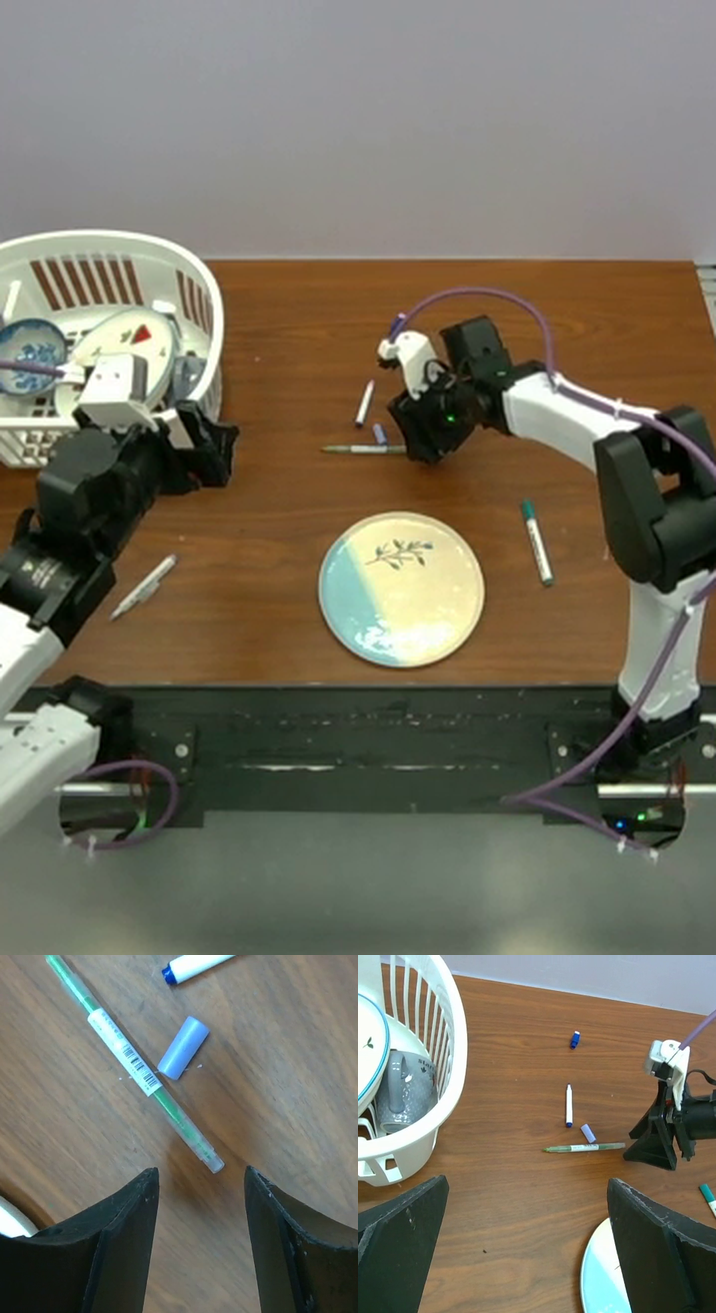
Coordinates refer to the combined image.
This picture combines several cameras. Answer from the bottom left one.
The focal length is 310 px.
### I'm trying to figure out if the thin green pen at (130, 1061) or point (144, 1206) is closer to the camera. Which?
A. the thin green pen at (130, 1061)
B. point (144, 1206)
B

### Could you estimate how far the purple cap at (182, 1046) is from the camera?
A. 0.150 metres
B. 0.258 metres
A

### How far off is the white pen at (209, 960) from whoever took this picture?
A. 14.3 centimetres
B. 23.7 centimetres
A

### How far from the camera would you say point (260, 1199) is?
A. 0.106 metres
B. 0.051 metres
A

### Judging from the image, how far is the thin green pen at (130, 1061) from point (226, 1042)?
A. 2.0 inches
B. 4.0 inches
A

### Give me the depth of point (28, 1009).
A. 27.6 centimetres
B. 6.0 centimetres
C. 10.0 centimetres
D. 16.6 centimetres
D

